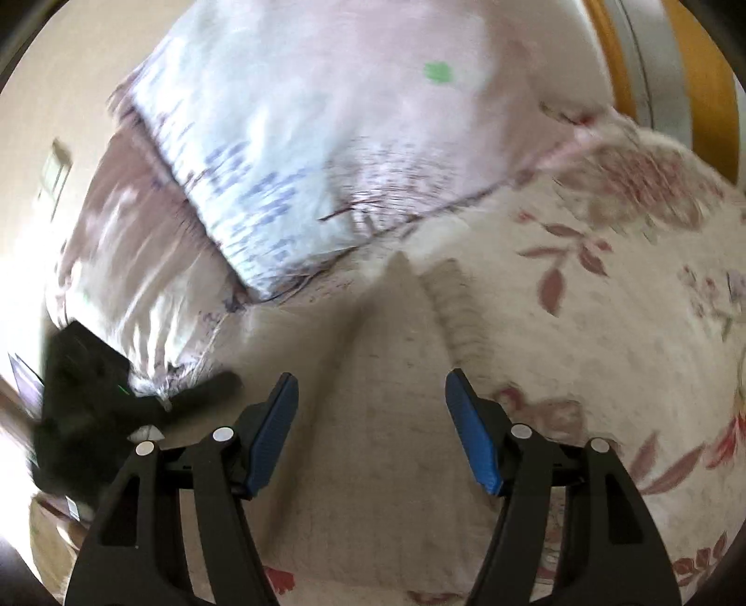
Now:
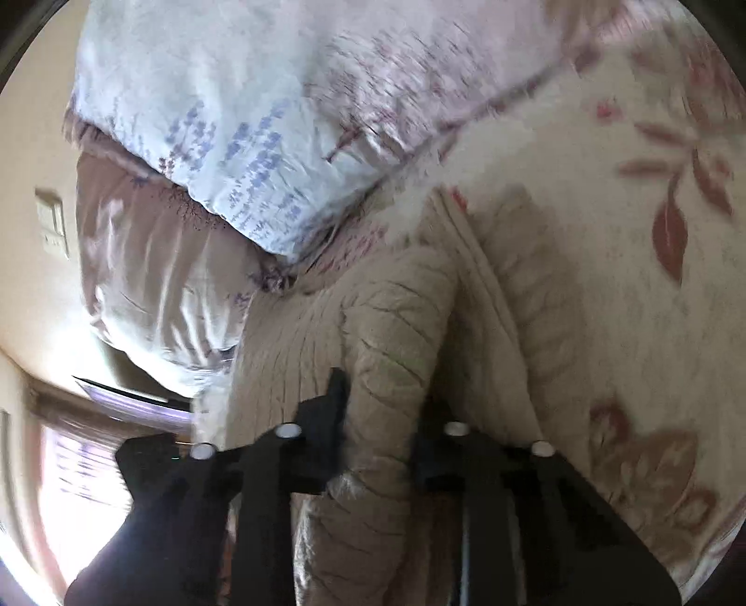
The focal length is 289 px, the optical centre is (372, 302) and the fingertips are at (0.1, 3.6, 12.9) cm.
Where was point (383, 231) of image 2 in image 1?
[347, 285]
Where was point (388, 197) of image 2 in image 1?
[355, 262]
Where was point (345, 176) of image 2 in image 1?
[330, 237]
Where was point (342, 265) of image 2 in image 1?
[307, 307]
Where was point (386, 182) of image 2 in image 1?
[355, 252]
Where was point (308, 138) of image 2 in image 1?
[314, 201]
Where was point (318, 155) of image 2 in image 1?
[315, 216]
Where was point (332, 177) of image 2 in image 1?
[319, 236]
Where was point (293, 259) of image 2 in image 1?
[265, 296]
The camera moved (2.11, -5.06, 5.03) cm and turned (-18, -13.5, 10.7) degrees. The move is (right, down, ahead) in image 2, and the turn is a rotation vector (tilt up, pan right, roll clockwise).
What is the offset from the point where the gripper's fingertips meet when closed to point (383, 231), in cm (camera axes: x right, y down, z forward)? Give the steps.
Match in image 1: (347, 285)
Lens distortion: small
Corrected for the turn = (347, 285) rotated by (18, 13.5, -10.7) degrees = (404, 187)
Parallax in y = 187 - 231 = -44 px
Pixels from centre = 187 - 302 = -115 px
Depth = (focal length × move down - pixels from centre × move ahead) / parallax = (289 × (-5.06) - (-115) × 5.03) / (-44) = (-1462.34 - (-578.45)) / (-44) = -883.89 / (-44) = 20.1 cm
Right of the camera ≈ 0.8 cm
Down from the camera ≈ -5.1 cm
Offset = (right, down, depth) - fingertips = (0.8, -5.1, 20.1) - (0.1, 3.6, 12.9) = (0.7, -8.7, 7.2) cm
Between the fingers? no
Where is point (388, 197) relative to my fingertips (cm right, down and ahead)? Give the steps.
Match in image 1: (355, 262)
Lens distortion: too large to triangulate
Depth by eye ≈ 21.8 cm
Right of the camera ≈ 1.3 cm
Down from the camera ≈ -8.4 cm
Offset = (right, down, depth) - fingertips = (1.3, -8.4, 21.8) - (0.1, 3.6, 12.9) = (1.2, -12.0, 8.9) cm
Between the fingers? no
